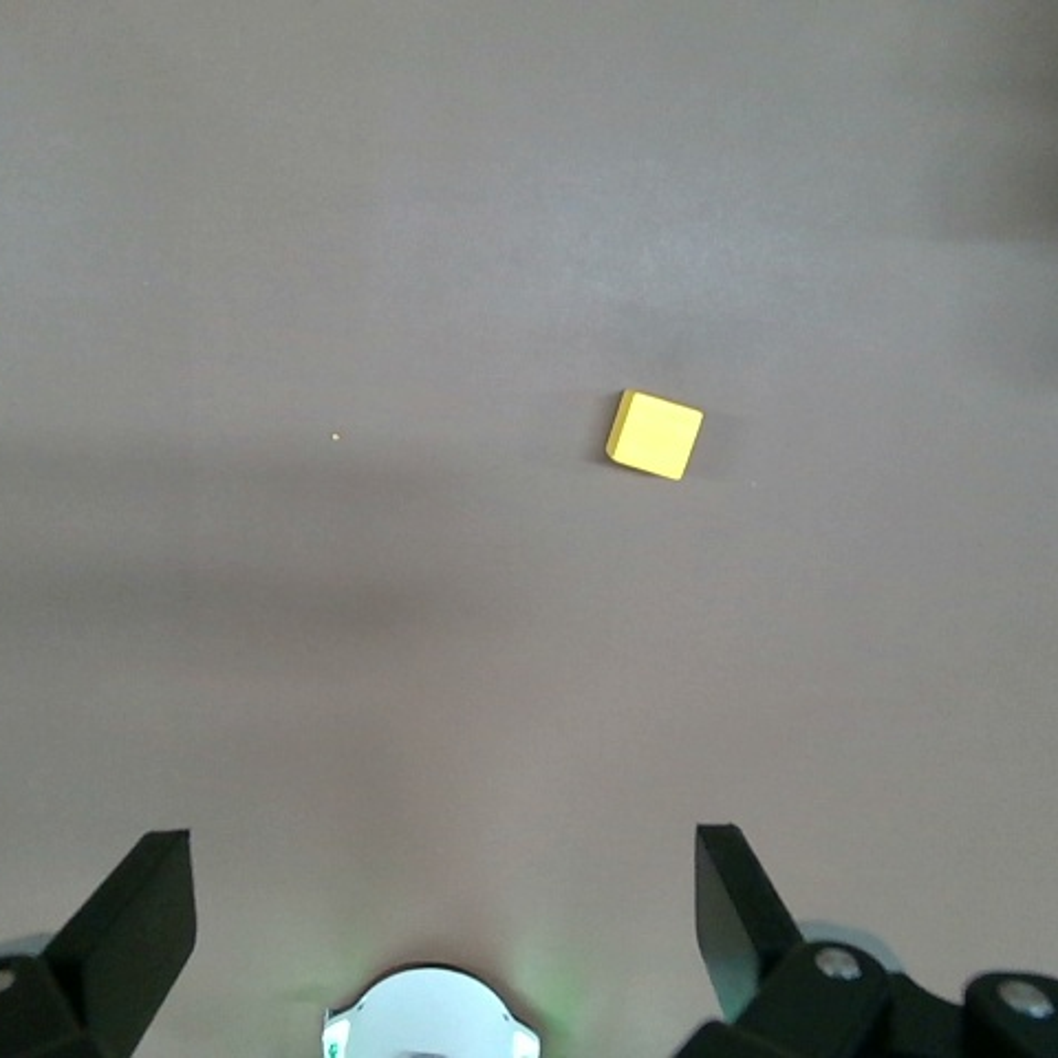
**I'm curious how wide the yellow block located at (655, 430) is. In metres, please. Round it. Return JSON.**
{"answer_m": 0.05}

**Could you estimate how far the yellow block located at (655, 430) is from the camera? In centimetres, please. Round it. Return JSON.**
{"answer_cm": 58}

